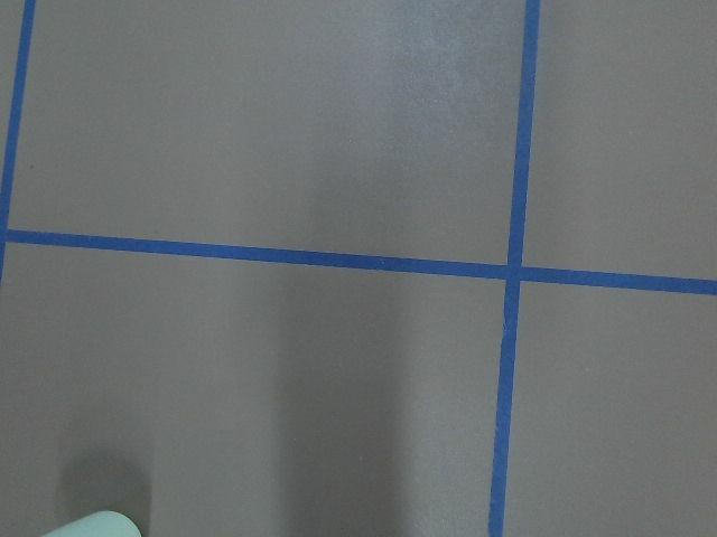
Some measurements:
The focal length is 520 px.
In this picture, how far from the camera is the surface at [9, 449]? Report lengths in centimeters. 40.6 centimeters
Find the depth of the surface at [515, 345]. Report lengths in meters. 0.365 meters
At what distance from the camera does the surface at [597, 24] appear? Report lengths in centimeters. 36.8 centimeters
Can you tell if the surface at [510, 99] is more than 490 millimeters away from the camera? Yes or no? no
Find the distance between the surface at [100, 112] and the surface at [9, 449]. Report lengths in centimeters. 27.7 centimeters
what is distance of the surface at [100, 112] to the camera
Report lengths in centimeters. 41.1 centimeters
